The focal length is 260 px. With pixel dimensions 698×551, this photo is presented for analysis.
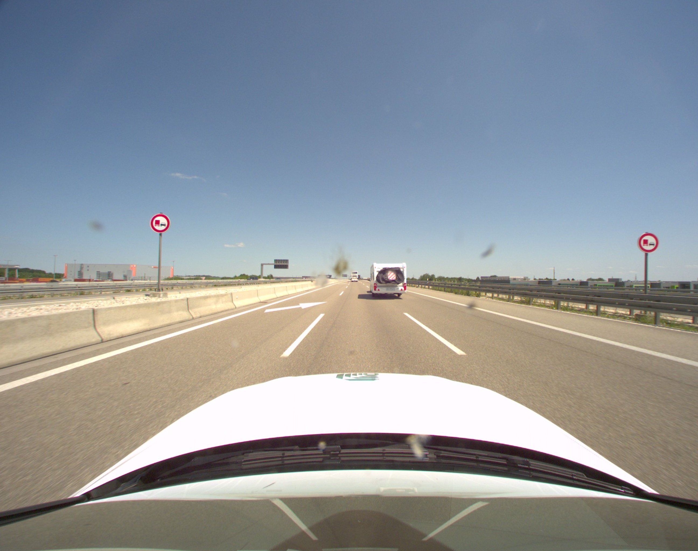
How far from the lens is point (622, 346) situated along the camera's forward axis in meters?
5.55

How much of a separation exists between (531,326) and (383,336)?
4747 millimetres

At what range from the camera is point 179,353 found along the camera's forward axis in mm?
5292

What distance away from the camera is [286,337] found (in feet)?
21.9

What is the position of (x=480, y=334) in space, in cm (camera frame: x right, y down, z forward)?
(328, 155, 676)

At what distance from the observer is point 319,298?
19.6 meters

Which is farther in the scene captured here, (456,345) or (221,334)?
(221,334)

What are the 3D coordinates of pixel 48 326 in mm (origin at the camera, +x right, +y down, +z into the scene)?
(-6330, 1077, 5421)

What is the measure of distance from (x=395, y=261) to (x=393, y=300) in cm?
246

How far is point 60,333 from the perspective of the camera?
5.59 meters

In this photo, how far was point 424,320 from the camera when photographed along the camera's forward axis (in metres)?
9.06

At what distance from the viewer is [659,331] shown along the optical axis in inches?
275

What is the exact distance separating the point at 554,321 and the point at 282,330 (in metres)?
8.76

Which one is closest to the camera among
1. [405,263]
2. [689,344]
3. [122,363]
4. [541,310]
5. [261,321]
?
[122,363]

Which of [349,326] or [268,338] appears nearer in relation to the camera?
[268,338]

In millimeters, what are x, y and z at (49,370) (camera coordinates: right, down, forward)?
(-5117, 1605, 4394)

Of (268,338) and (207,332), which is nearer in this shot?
(268,338)

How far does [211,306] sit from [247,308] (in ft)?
6.49

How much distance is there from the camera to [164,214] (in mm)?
10292

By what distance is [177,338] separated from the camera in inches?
267

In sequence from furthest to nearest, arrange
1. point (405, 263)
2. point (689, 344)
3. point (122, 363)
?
point (405, 263)
point (689, 344)
point (122, 363)

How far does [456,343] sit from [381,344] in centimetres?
167

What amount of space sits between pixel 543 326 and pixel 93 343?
11.9 metres
